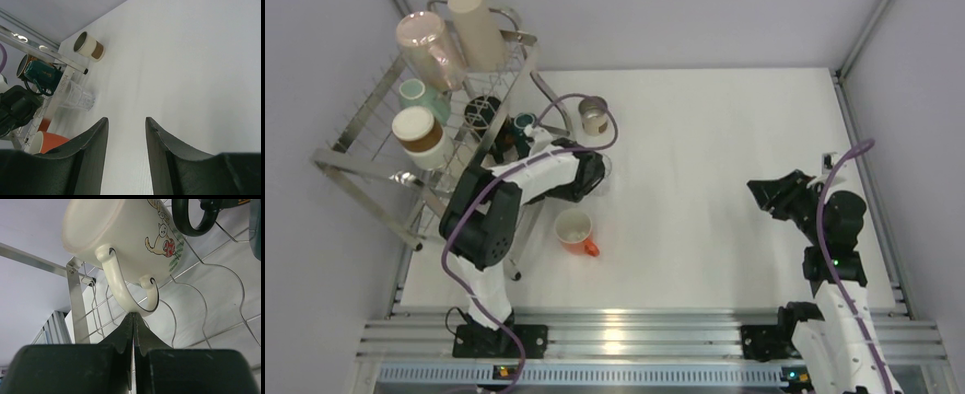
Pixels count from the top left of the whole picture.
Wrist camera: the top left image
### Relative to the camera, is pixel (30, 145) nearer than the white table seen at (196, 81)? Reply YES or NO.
NO

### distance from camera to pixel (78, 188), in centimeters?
approx. 6.6 centimeters

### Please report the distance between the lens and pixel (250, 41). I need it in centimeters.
approx. 26.1 centimeters

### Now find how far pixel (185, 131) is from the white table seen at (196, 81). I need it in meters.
approx. 0.095 meters

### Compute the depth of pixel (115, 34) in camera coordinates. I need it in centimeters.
approx. 55.1 centimeters

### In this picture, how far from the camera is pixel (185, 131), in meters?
approx. 0.281 meters

